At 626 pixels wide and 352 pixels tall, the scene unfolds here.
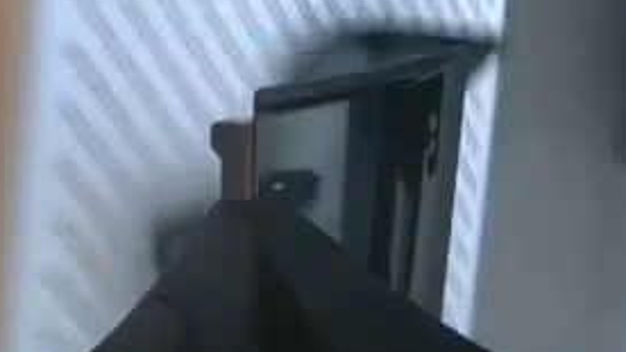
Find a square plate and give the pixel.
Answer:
(357, 171)

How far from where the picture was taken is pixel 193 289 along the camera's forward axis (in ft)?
0.246

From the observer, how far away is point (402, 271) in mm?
256

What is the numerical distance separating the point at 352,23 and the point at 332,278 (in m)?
0.208

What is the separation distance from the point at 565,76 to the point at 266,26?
221.5cm

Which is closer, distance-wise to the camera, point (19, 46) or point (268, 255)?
point (268, 255)

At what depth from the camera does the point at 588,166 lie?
2.481 m

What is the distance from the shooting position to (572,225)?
96.51 inches

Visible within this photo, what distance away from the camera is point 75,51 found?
198 millimetres

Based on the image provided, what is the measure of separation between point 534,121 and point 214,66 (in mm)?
2093

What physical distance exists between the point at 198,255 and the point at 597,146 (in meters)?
2.577

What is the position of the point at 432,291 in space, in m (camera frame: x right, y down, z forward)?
(0.040, 0.040, 0.276)

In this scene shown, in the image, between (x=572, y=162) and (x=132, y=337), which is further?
(x=572, y=162)

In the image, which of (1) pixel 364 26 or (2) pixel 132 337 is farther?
(1) pixel 364 26

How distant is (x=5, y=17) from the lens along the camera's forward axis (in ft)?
1.033

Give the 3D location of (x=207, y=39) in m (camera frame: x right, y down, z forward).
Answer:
(-0.034, -0.043, 0.230)

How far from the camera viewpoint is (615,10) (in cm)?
247.0

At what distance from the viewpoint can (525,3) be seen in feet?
6.945
